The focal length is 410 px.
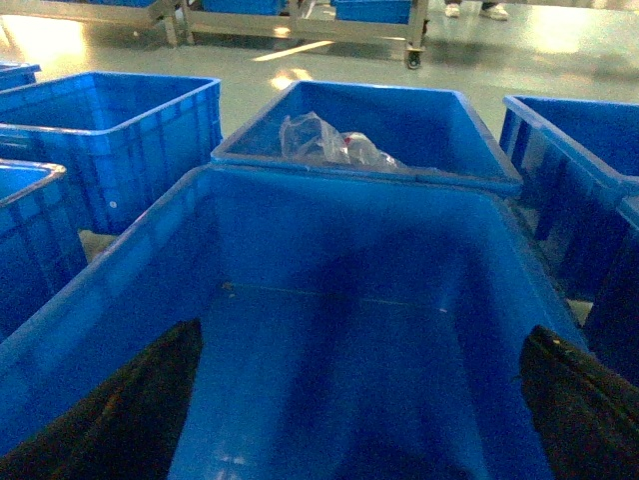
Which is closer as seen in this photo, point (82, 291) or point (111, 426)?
point (111, 426)

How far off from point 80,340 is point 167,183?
1.602 feet

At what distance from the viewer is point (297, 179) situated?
43.4cm

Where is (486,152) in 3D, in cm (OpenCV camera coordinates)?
(21.0, -12.9, 53.4)

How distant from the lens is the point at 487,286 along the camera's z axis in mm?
371

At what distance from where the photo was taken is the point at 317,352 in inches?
16.92

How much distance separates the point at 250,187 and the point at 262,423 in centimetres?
24.1

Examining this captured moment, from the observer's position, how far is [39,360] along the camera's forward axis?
0.226m

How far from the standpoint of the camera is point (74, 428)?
2.57 inches

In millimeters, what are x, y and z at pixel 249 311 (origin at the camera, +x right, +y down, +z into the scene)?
(-93, 73, 475)

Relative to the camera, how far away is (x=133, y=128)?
576 mm

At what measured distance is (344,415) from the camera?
1.224 feet

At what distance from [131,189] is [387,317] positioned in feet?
1.369

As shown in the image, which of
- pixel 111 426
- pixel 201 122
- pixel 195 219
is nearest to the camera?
pixel 111 426

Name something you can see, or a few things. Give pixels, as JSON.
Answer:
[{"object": "clear plastic bag", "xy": [319, 140]}]

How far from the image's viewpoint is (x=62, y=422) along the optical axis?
0.067 m

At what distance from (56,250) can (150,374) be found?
1.407 ft

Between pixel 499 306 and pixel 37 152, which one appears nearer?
pixel 499 306
